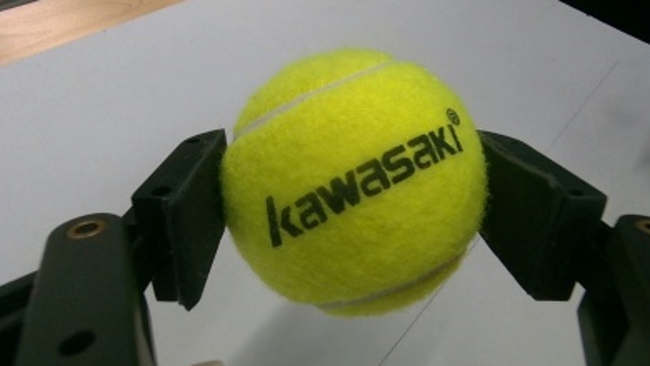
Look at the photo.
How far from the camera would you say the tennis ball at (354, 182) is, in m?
about 0.077 metres
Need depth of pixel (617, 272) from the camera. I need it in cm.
about 6.6 centimetres
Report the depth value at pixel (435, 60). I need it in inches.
about 12.1 inches
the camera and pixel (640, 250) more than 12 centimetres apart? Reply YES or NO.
NO
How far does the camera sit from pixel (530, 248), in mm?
about 84 millimetres
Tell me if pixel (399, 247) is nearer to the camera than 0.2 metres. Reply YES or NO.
YES
